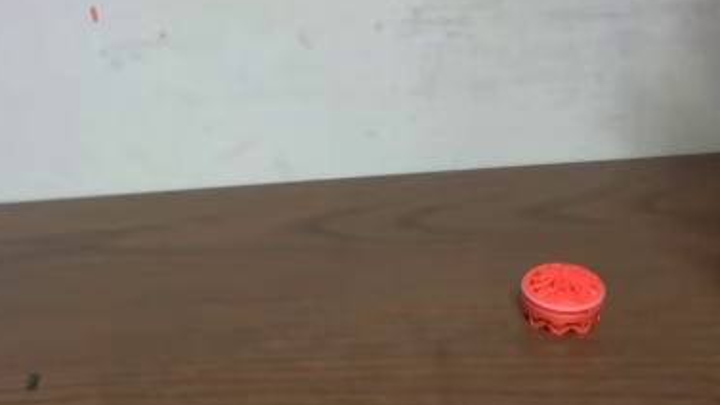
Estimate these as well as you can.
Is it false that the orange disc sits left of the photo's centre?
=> yes
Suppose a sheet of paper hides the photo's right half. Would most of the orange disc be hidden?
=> yes
